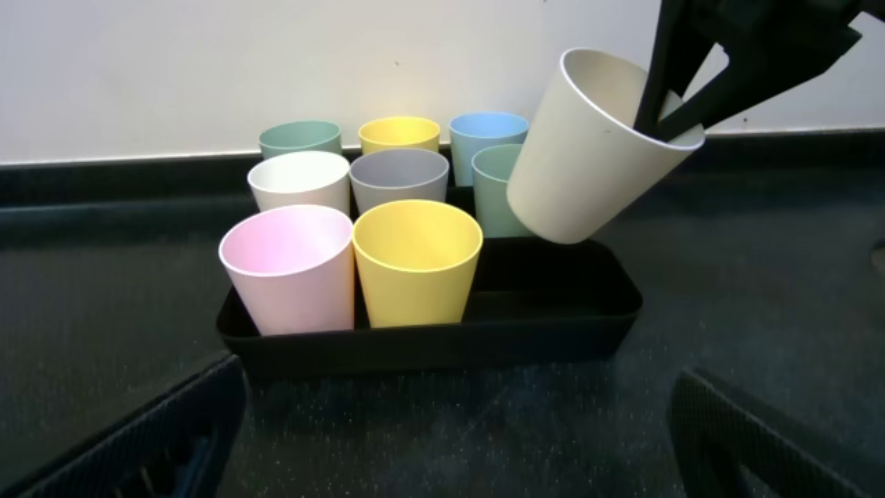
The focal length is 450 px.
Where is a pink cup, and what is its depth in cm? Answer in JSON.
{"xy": [286, 248], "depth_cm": 30.1}
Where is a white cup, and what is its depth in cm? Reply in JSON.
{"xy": [299, 177], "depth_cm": 37.6}
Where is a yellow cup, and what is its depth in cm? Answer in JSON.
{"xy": [416, 235], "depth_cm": 31.4}
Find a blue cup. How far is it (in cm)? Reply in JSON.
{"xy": [490, 125], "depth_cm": 47.9}
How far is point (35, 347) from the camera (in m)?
0.325
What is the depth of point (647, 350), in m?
0.311
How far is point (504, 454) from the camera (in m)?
0.247
